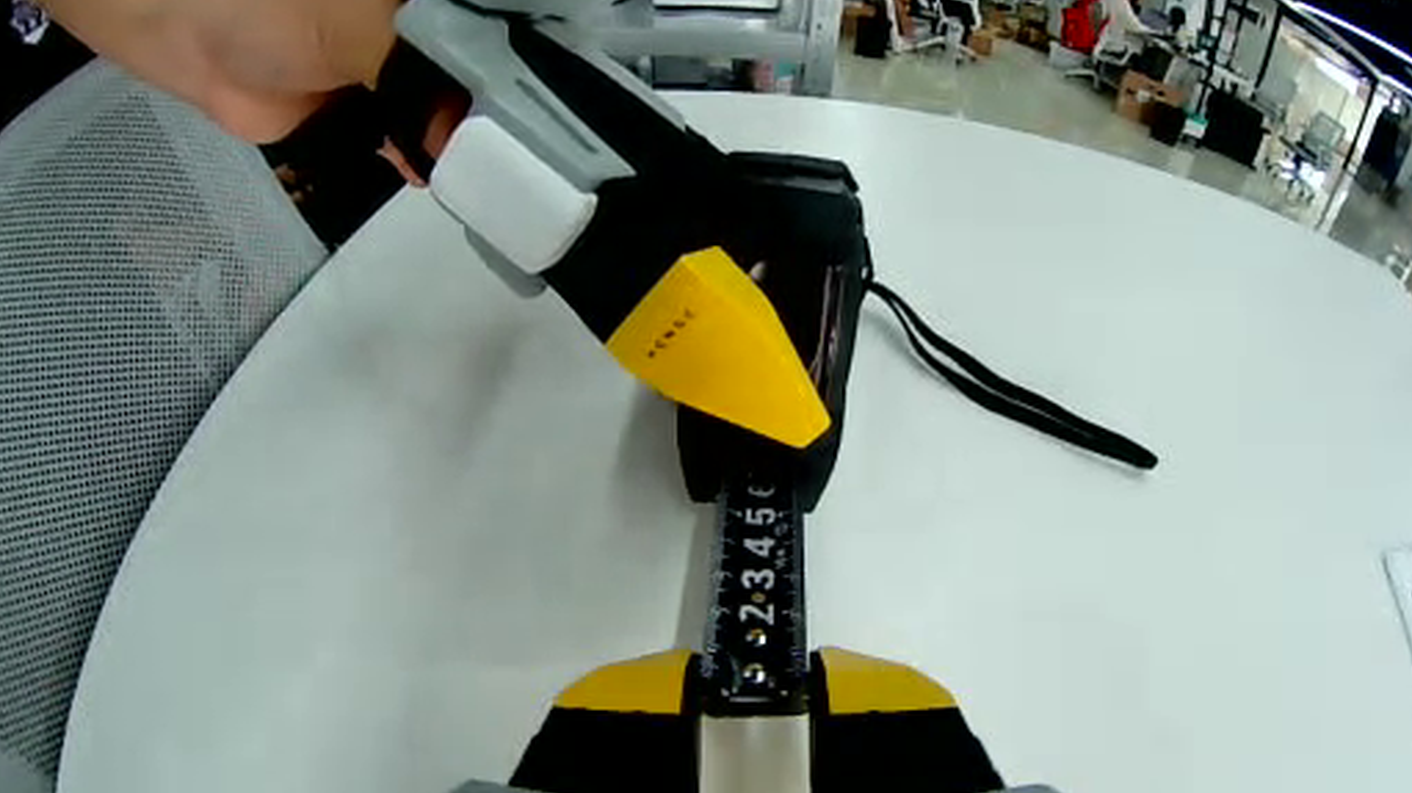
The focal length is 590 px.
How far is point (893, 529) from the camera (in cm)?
17.0
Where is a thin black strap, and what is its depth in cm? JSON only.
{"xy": [1001, 396], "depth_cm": 20.9}
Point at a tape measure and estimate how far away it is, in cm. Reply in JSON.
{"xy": [755, 634], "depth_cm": 11.8}
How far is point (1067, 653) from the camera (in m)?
0.14
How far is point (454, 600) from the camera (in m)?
0.14
